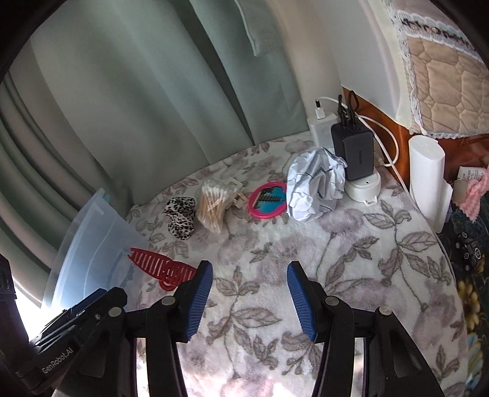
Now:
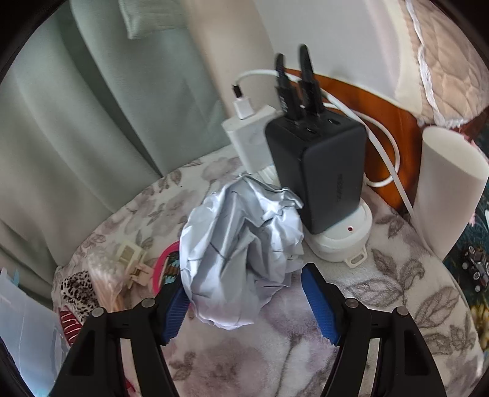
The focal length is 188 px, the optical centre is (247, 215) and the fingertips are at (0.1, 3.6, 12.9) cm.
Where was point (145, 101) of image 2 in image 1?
[254, 93]
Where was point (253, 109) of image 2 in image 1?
[325, 115]
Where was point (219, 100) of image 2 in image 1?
[300, 101]
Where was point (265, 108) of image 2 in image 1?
[331, 115]
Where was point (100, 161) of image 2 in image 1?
[213, 125]
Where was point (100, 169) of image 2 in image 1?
[211, 131]
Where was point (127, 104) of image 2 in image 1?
[241, 93]
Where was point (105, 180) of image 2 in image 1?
[213, 139]
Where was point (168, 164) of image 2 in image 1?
[260, 137]
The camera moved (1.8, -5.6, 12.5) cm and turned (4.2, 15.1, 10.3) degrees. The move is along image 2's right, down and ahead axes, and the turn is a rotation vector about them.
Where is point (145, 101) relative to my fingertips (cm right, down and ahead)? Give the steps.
In image 1: (254, 93)
Lens distortion: too large to triangulate
Estimated depth ~ 16.8 cm
Right of the camera ~ -12.1 cm
Down from the camera ~ -13.5 cm
From the fingertips = (right, down, depth) - fingertips = (-12.1, -13.5, 16.8) - (0.1, 3.6, 12.9) = (-12.2, -17.1, 3.9) cm
Is that point where the fingertips would close? no
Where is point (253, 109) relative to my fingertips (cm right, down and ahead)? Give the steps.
In image 1: (325, 115)
Lens distortion: too large to triangulate
Estimated depth ~ 13.6 cm
Right of the camera ~ 0.5 cm
Down from the camera ~ -8.6 cm
From the fingertips = (right, down, depth) - fingertips = (0.5, -8.6, 13.6) - (0.1, 3.6, 12.9) = (0.4, -12.2, 0.7) cm
Is that point where the fingertips would close? no
